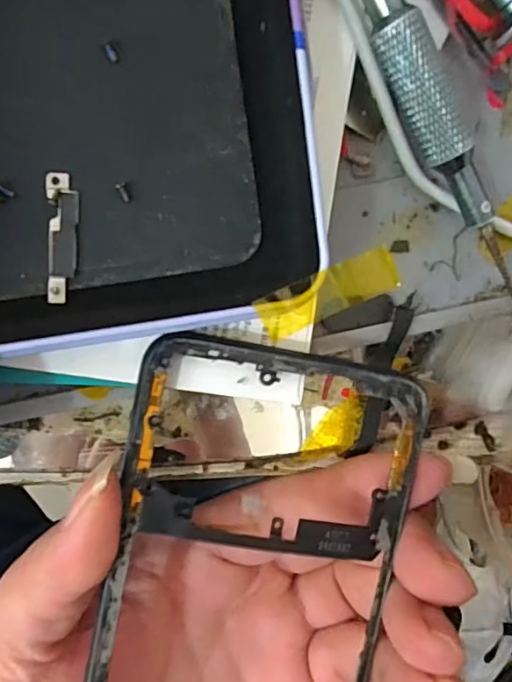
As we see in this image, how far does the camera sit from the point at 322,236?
12.0cm

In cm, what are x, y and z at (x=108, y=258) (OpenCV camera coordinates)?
(-3.3, -1.8, 11.7)

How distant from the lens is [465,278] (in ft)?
0.504

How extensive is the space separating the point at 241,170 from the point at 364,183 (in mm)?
42

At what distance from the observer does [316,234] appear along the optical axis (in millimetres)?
119

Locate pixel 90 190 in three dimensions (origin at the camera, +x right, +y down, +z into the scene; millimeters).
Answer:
(-37, -33, 116)

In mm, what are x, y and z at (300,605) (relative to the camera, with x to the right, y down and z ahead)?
(14, 83, 165)

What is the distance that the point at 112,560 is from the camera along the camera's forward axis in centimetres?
12.2

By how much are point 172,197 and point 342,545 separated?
0.312ft

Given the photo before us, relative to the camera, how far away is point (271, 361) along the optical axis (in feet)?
0.426

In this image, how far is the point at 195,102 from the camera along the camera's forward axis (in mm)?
119

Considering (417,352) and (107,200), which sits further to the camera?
(417,352)

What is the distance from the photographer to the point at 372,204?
0.147m

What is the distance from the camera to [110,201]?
0.382 ft

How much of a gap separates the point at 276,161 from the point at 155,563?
119 millimetres

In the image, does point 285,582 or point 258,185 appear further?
point 285,582

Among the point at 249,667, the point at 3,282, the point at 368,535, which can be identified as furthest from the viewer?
the point at 249,667

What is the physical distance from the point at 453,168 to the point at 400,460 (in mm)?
75

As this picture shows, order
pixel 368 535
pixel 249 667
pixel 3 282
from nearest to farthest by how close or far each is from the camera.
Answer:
pixel 3 282 < pixel 368 535 < pixel 249 667

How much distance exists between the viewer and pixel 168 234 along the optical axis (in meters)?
0.119

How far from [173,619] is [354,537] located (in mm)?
64

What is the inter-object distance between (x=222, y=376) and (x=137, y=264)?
3.5 centimetres
